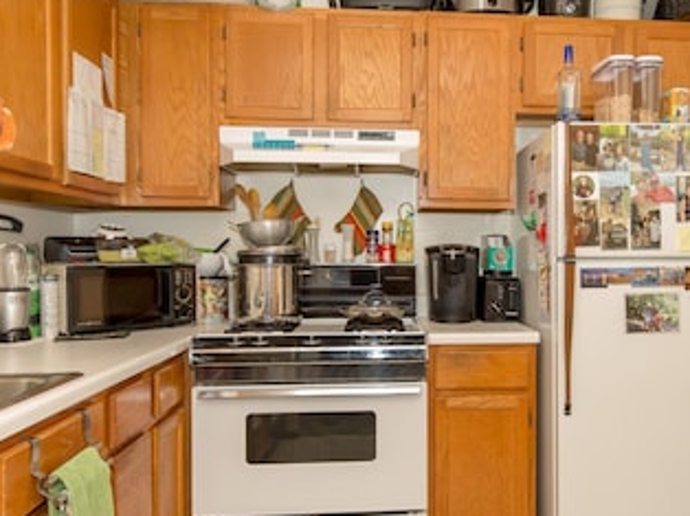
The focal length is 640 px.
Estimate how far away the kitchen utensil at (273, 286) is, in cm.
250.8
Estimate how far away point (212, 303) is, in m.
2.688
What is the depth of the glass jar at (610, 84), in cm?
238.5
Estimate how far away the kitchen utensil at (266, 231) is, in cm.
261.9
